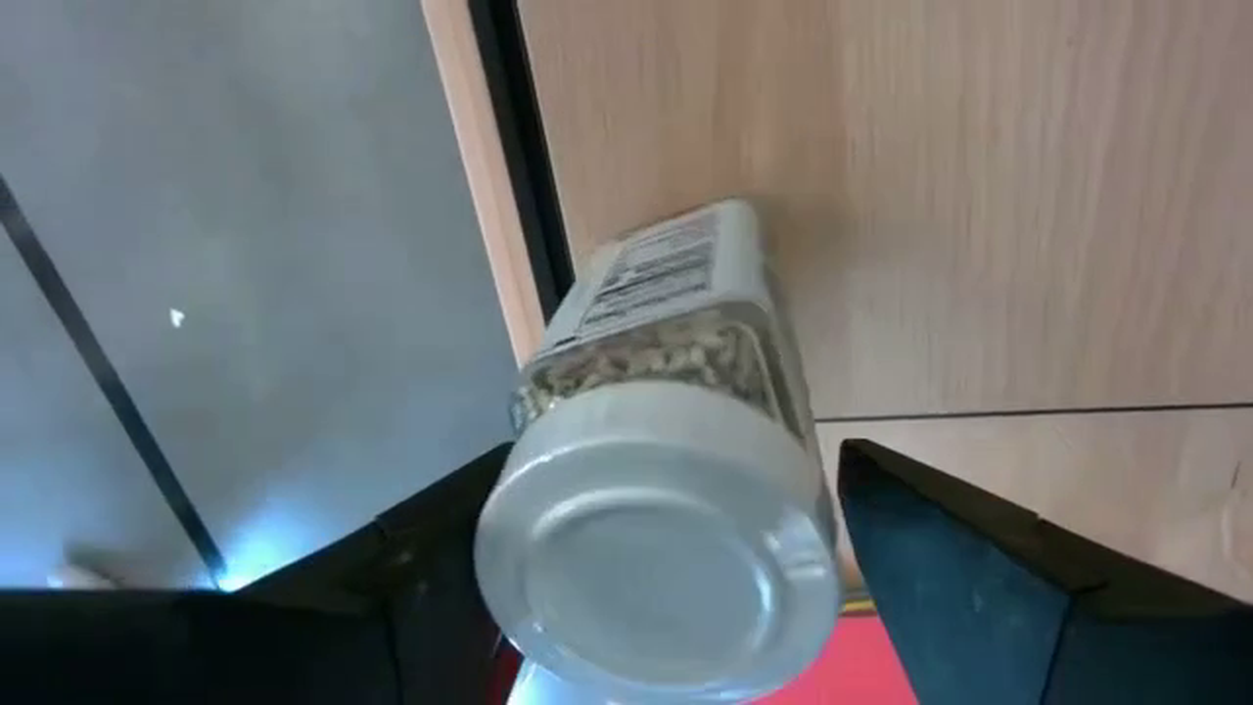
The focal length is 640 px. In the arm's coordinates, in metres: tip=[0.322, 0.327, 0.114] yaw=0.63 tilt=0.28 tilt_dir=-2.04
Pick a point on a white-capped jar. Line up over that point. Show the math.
White-capped jar: at (654, 545)
Going straight down, the gripper lands at: (689, 469)
Offset right in the image: about 0.002 m
Offset up in the image: about 0.017 m, after correcting for the viewing angle (in raw pixels, the point is below the landing spot)
Image right, in the arm's axes = (cos(yaw), sin(yaw)) = (cos(0.63), sin(0.63)) = (0.808, 0.589)
Image up, in the arm's axes = (-sin(yaw), cos(yaw)) = (-0.589, 0.808)
Move = offset right * image right + offset up * image up = 0.002 * (0.808, 0.589) + 0.017 * (-0.589, 0.808) = (-0.008, 0.015) m
Target = tip + move = (0.322, 0.327) + (-0.008, 0.015) = (0.314, 0.342) m
Distance to move = sqrt((-0.008)^2 + 0.015^2) = 0.017 m
Lined up before the move (within 0.02 m)? 0.017 < 0.02, so yes
